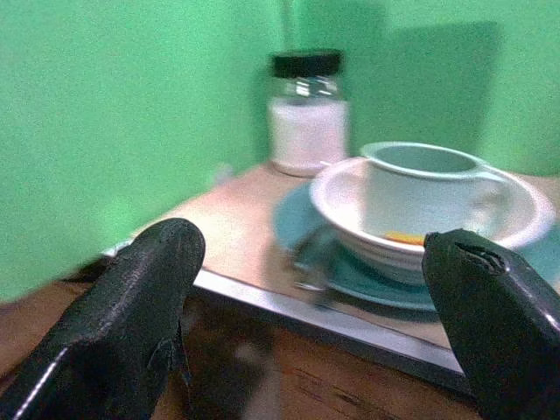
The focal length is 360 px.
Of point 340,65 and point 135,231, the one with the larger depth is point 340,65.
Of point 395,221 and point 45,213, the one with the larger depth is point 45,213.
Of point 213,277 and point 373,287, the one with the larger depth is point 213,277.
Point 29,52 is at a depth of 11 inches.
